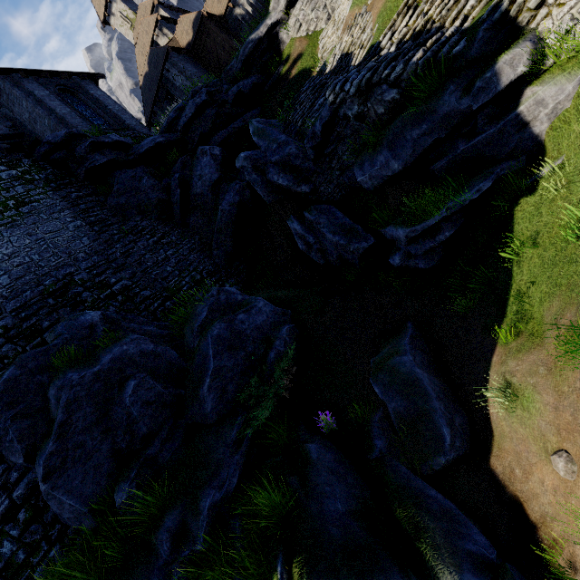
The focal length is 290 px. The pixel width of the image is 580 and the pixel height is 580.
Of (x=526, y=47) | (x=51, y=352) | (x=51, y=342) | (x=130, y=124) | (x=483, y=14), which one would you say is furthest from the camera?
(x=130, y=124)

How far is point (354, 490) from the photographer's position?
5398mm

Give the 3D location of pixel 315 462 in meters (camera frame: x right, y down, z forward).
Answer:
(0.52, 3.50, 5.88)

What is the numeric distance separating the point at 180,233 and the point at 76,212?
190 inches

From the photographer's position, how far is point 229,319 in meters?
8.99

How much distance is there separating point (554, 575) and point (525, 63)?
806 cm

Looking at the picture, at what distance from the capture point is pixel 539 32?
535 cm

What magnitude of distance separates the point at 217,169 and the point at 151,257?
6161mm

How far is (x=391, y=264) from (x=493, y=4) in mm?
5908

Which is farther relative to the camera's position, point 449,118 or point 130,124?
point 130,124

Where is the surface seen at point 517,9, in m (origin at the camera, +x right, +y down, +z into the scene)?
(4.22, -5.19, 5.37)

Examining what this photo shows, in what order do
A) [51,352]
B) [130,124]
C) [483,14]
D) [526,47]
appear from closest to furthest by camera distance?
[526,47] < [483,14] < [51,352] < [130,124]

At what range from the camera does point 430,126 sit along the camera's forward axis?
6641 millimetres

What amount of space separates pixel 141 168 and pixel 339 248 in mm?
13098

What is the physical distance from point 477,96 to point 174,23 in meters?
37.0

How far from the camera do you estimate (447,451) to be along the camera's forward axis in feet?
18.0

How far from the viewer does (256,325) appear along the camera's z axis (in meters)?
9.23

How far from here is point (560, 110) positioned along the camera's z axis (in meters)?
5.35

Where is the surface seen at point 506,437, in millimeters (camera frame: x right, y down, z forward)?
(3805, 2593, 5105)

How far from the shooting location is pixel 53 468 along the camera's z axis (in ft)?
21.5

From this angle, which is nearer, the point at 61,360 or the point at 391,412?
the point at 391,412

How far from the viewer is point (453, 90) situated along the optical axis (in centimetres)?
608
